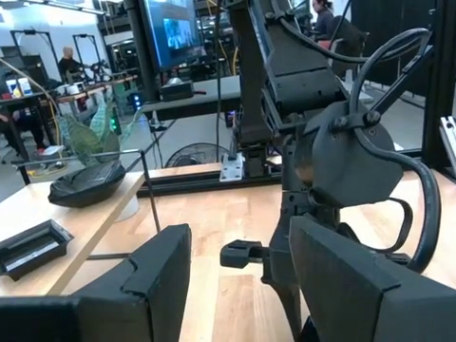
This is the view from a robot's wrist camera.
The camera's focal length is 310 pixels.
> If the camera pans right, does the wavy-rimmed plate located at (x=85, y=182) leave the frame earlier or later than whatever is at the centre right now?
(1) later
(2) earlier
2
> If a hook dragged the wavy-rimmed plate located at (x=85, y=182) horizontally until it lined up with the picture's centre, would it move right or left?
(1) left
(2) right
2
